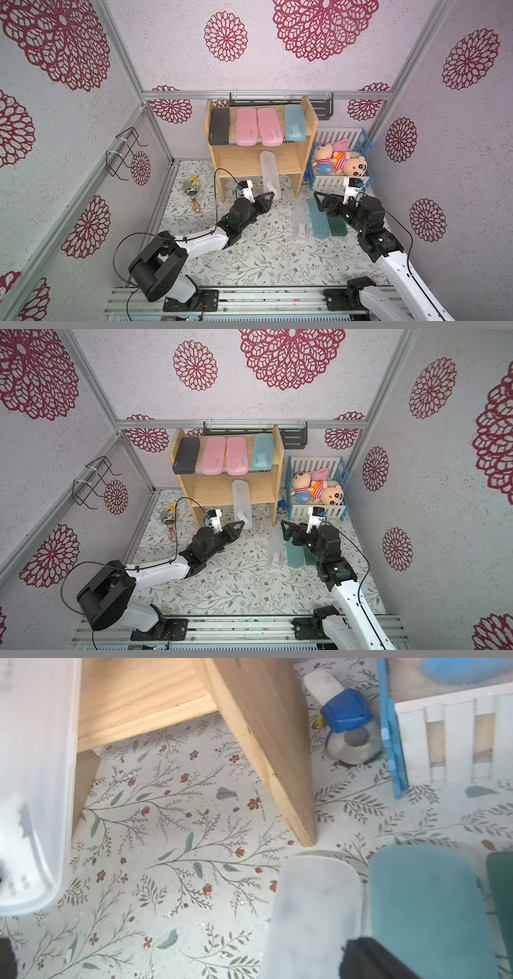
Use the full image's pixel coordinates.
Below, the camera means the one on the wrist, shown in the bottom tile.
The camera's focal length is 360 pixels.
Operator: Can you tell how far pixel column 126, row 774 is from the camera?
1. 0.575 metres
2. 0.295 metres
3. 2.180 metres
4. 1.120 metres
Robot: 1.
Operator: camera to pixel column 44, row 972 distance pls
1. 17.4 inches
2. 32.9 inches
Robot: 1.
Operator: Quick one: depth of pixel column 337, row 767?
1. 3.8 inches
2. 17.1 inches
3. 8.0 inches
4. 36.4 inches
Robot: 2.
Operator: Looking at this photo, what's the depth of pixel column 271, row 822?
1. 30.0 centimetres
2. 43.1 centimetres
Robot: 2.
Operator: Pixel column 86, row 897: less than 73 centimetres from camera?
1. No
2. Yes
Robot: 2.
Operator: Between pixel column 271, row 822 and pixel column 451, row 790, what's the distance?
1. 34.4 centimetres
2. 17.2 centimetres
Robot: 2.
